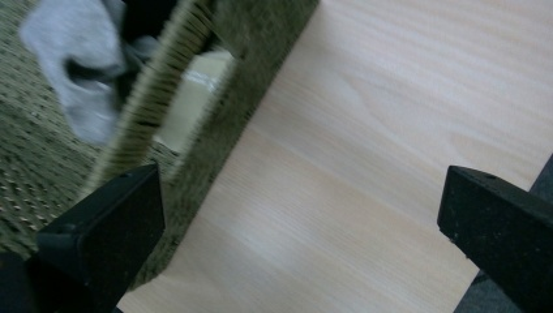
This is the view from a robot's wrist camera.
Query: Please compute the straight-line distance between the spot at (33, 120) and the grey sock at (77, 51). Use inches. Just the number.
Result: 6.1
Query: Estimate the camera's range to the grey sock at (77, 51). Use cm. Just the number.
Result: 16.4
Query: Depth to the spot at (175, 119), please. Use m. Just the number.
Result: 0.217
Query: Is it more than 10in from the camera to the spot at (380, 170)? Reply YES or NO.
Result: NO
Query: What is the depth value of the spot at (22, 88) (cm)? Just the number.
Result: 27.0
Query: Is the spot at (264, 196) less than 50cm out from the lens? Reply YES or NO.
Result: YES
